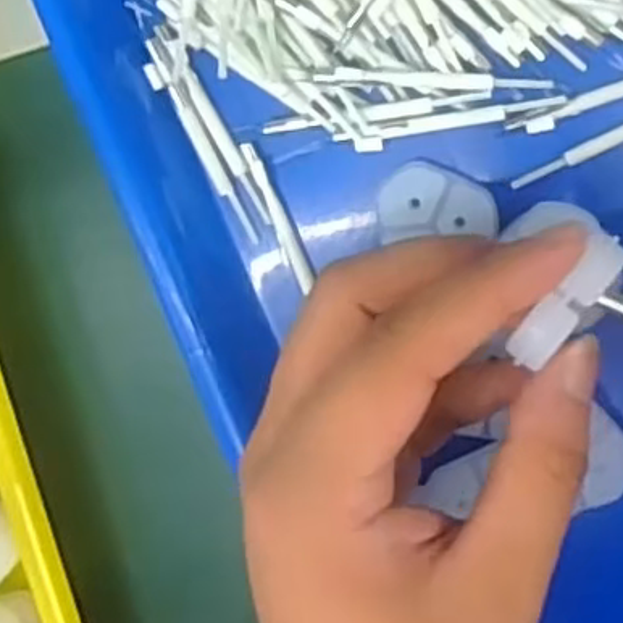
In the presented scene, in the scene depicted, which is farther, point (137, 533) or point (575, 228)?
point (137, 533)

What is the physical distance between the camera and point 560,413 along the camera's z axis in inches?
9.00

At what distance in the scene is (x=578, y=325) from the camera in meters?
0.226

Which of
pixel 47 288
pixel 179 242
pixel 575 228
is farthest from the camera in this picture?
pixel 47 288

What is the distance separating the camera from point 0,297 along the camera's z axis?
327 millimetres

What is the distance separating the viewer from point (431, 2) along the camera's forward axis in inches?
10.90

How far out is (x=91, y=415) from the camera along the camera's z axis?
0.347 m

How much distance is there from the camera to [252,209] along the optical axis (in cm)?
31.1

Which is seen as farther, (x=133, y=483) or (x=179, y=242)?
(x=133, y=483)

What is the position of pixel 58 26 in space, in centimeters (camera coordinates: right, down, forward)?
(-7.3, -8.4, 28.8)

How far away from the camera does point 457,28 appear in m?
0.278

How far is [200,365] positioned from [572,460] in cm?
11.8

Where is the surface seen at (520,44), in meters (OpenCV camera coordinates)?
(0.061, -0.079, 0.276)

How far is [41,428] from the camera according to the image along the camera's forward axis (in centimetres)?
33.5

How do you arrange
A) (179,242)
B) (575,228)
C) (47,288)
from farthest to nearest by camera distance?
1. (47,288)
2. (179,242)
3. (575,228)

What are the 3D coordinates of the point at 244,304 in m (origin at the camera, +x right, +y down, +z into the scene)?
(-0.020, -0.003, 0.314)

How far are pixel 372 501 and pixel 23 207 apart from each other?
0.566 feet

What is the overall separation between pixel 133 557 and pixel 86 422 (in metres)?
0.050

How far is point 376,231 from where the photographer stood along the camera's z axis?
29.8 cm

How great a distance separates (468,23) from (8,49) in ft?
0.524

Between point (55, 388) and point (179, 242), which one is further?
point (55, 388)

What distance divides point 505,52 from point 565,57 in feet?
0.060

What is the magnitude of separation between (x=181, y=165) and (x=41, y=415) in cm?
9.4
